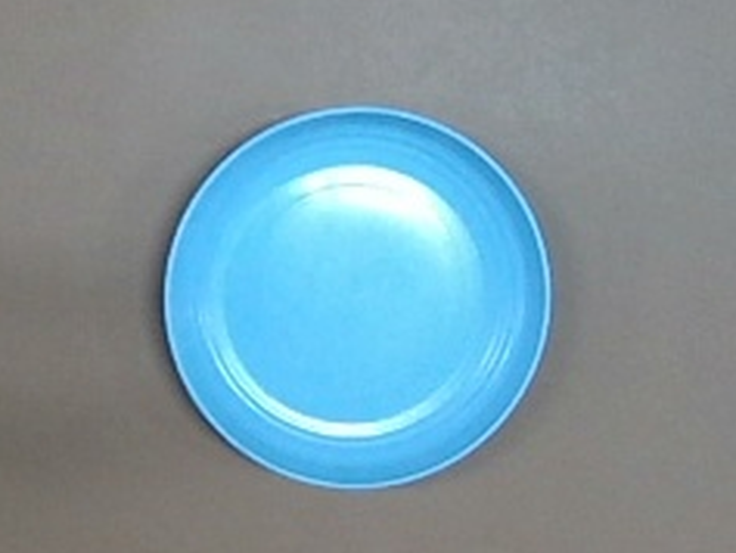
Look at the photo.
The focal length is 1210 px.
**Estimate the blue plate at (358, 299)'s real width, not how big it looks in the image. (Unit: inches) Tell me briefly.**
The width across the blue plate at (358, 299) works out to 7.8in.

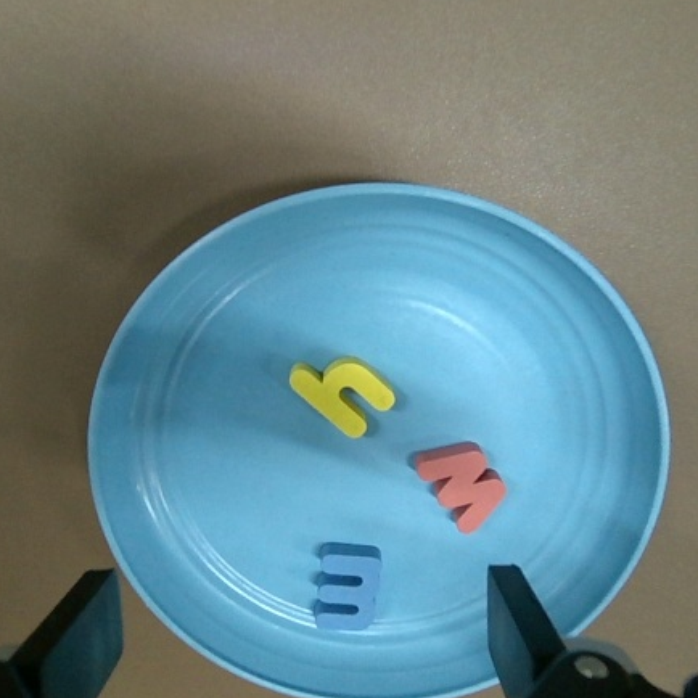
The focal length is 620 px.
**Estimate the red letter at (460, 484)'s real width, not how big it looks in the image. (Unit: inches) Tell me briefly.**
The width across the red letter at (460, 484) works out to 0.9in.

